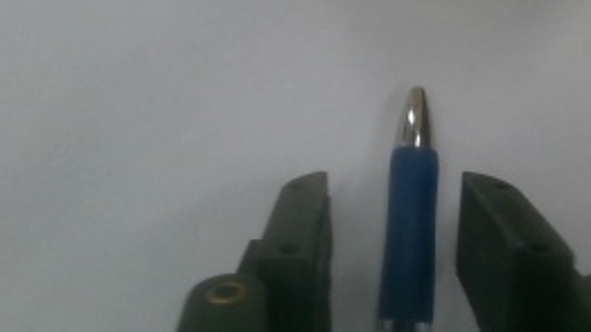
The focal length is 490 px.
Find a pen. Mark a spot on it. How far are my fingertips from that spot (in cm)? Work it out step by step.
Where the fingertips would meet: pixel (389, 215), depth ~ 11.4 cm
Pen: pixel (404, 310), depth ~ 10.3 cm
Ahead = object depth - fingertip depth = 10.3 - 11.4 = -1.1 cm
Right of the fingertips ~ 0.2 cm
Down from the fingertips ~ 1.9 cm
Distance = sqrt(ahead**2 + right**2 + down**2) = sqrt((-1.1)**2 + 0.2**2 + 1.9**2) = 2.2 cm
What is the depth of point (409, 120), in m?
0.12
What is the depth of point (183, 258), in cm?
11.3
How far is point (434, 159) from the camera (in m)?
0.12
